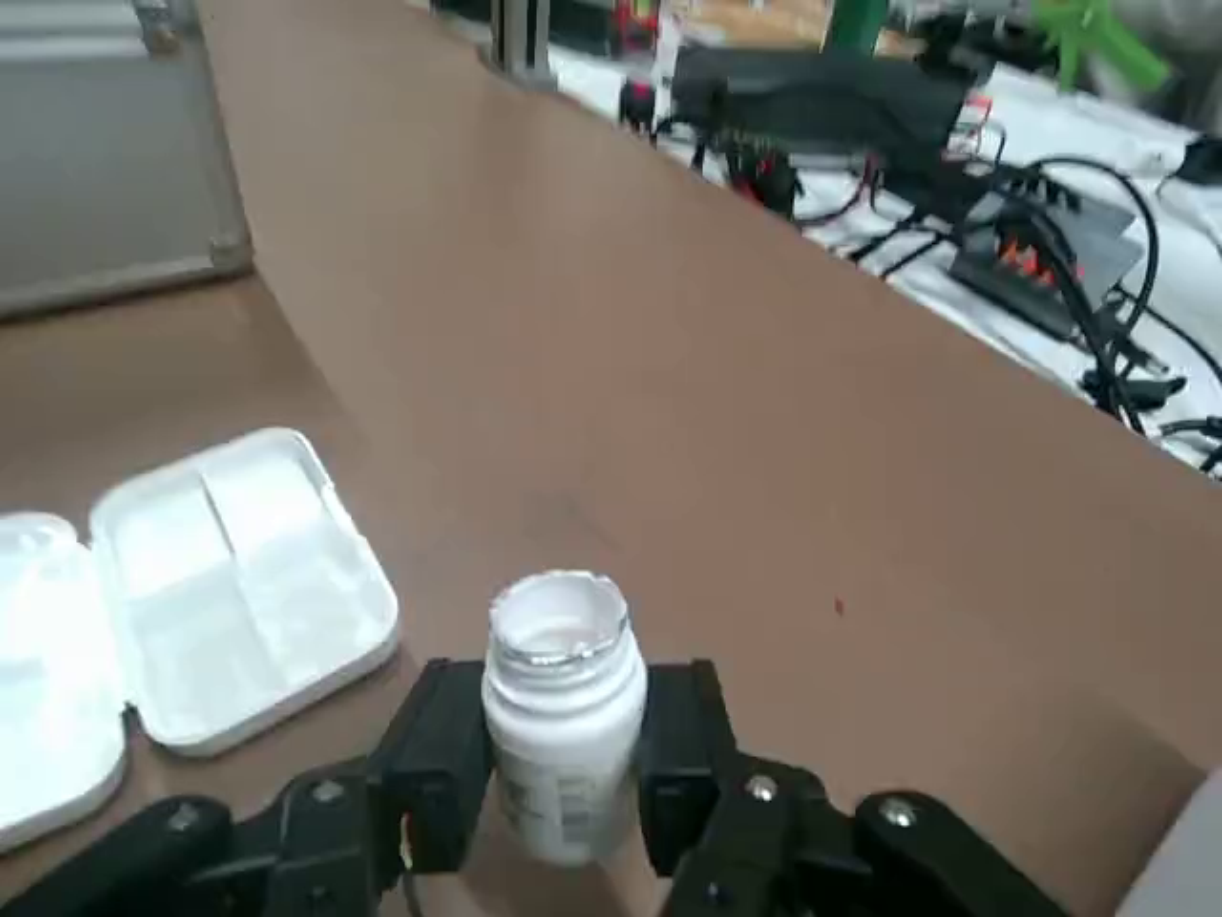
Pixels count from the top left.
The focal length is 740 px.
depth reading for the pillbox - 23 centimetres.
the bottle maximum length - 5 centimetres.
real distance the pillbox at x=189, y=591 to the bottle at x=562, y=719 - 17 centimetres.
